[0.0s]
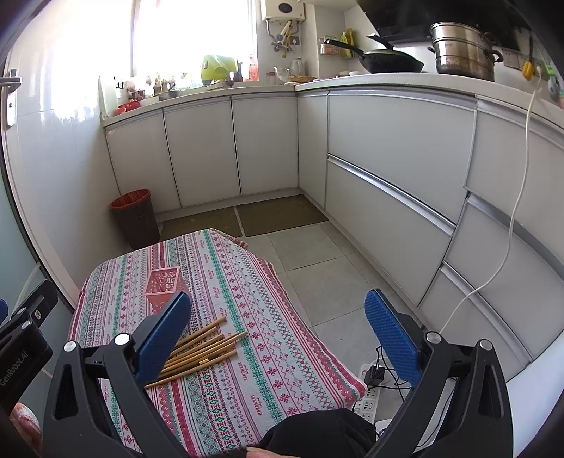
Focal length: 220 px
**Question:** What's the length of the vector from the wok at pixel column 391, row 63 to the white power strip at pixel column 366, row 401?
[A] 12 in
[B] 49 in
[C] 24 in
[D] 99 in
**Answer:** B

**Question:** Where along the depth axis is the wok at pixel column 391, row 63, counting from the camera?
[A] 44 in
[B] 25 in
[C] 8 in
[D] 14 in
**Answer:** B

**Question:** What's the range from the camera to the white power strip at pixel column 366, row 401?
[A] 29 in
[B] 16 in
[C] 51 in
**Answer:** B

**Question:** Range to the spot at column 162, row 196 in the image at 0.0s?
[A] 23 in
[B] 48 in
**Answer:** B

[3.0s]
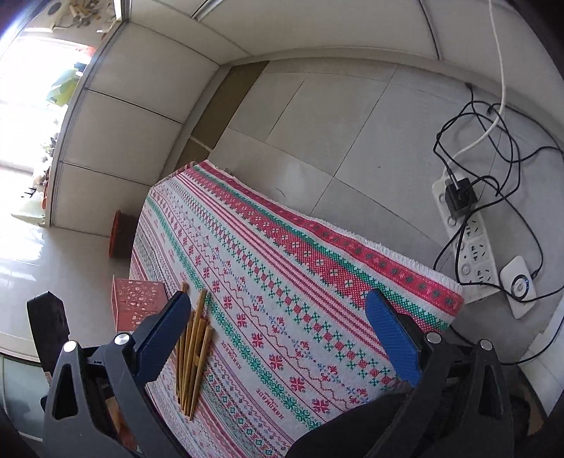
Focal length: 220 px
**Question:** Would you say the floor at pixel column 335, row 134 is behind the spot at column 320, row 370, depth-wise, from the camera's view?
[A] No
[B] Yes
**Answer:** B

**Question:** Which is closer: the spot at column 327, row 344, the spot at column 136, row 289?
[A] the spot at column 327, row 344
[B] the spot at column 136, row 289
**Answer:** A

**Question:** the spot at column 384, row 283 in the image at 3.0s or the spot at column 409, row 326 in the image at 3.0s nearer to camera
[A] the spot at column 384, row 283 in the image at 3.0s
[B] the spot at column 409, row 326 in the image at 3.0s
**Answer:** B

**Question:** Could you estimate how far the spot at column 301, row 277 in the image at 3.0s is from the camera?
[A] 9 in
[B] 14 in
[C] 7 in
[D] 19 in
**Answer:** C

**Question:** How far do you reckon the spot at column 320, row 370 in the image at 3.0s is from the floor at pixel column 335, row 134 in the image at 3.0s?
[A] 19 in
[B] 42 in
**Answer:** A

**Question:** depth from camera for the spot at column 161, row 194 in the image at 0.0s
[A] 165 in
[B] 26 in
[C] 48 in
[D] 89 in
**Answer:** C

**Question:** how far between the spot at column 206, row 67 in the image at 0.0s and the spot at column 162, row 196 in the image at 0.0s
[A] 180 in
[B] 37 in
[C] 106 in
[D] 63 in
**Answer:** B

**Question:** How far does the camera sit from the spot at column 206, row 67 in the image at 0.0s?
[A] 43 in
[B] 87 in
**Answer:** A

